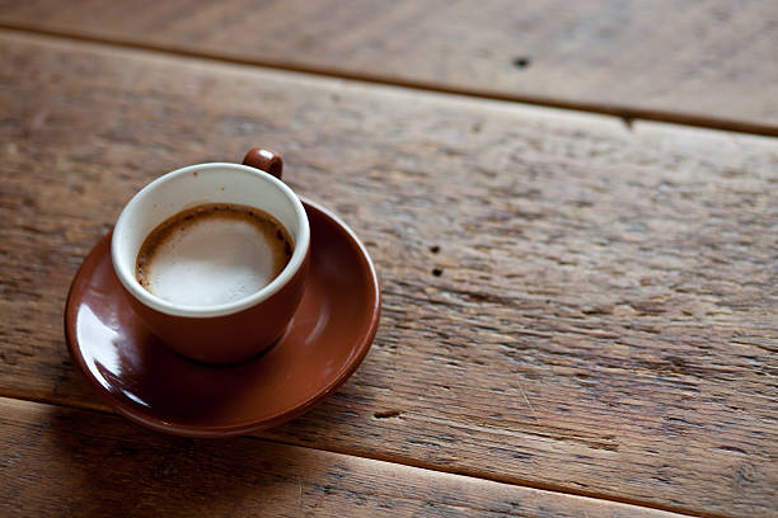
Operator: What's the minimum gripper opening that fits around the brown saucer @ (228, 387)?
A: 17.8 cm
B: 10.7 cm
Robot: B
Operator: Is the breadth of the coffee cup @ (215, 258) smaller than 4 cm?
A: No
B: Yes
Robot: A
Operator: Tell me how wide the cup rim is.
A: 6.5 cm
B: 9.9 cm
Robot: A
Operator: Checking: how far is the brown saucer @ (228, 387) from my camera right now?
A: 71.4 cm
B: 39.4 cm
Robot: B
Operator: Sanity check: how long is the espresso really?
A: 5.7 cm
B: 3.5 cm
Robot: A
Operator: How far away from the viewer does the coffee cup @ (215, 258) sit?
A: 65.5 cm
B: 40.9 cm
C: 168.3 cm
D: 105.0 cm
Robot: B
